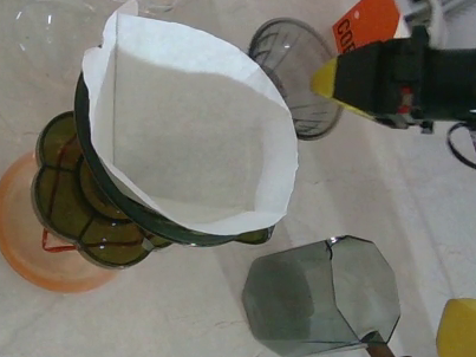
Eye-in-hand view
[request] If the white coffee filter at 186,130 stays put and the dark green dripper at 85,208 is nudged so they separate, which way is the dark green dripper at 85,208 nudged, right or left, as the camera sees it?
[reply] Left
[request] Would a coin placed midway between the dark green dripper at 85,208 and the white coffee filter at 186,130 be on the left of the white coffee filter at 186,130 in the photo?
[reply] Yes
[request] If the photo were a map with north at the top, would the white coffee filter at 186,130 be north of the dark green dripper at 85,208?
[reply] Yes
